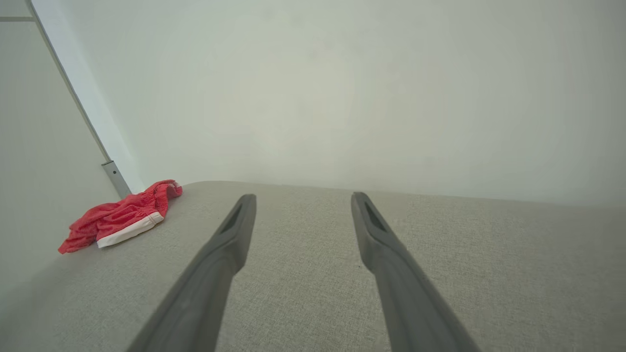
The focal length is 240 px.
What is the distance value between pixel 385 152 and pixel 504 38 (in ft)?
0.849

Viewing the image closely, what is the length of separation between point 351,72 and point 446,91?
179 millimetres

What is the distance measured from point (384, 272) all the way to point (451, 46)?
0.460 metres

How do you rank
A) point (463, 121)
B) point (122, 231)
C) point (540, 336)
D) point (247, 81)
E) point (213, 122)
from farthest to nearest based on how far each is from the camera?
point (213, 122) → point (247, 81) → point (463, 121) → point (122, 231) → point (540, 336)

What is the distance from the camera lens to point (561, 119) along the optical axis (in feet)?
1.192

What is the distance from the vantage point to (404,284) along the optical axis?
6.8cm

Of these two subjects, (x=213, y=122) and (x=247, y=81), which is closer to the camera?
(x=247, y=81)

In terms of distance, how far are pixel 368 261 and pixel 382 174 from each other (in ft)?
1.568

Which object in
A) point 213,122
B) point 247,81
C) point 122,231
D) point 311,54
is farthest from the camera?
point 213,122

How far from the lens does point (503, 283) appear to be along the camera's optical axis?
195 millimetres

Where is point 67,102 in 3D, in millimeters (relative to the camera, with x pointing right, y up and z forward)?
(-913, 340, 846)

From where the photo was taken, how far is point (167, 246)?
34.2 centimetres

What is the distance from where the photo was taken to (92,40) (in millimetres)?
783

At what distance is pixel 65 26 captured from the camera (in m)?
0.804

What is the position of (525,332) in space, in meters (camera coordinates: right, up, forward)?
(0.148, -0.097, 0.159)

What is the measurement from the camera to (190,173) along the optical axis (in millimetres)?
857

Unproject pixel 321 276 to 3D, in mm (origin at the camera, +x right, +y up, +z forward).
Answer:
(8, -82, 239)

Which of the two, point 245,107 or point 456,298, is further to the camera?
point 245,107

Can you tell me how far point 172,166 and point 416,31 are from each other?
0.873 metres

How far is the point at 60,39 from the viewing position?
80.8 cm

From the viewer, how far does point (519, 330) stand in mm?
162

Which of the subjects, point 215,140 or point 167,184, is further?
point 215,140
